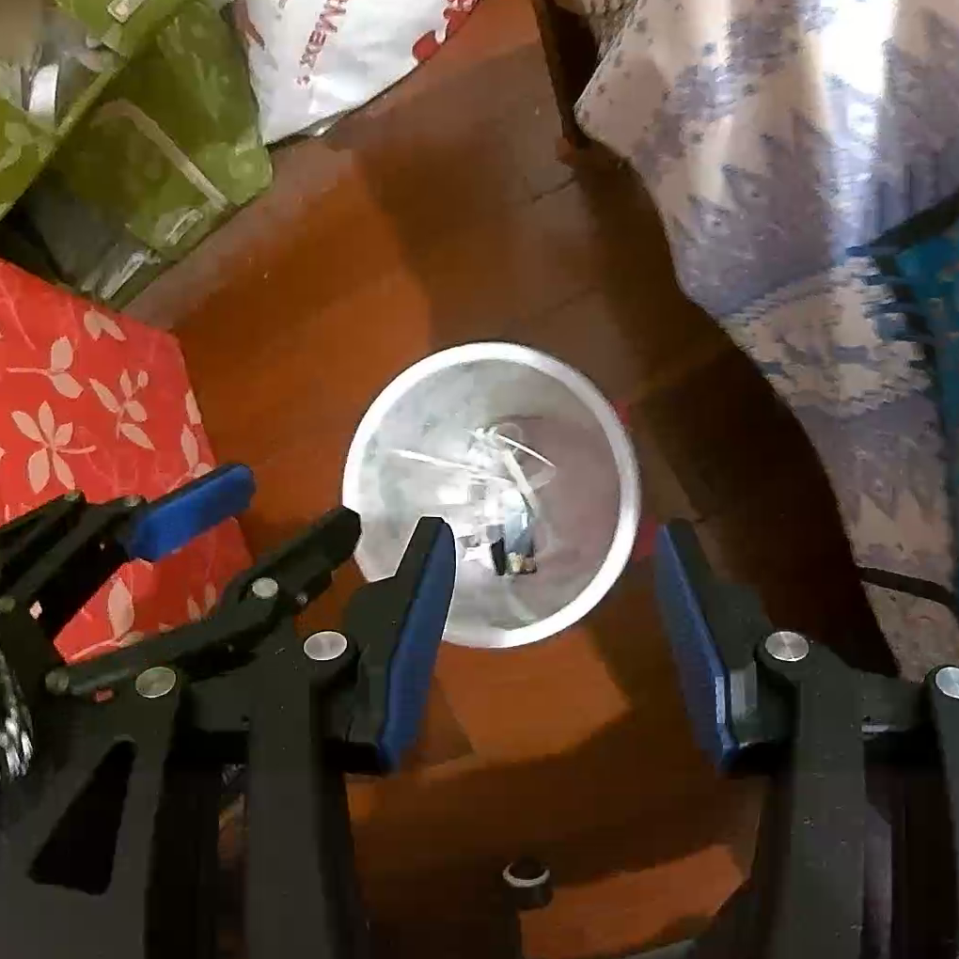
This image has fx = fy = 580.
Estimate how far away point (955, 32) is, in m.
0.09
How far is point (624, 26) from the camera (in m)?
0.16
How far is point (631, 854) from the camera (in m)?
0.44
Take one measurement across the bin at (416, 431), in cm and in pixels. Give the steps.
Actual span ≈ 18.6 cm
Edges: (375, 399), (613, 583)
Span in the image = sqrt((613 - 375)^2 + (583 - 399)^2) = 301 px
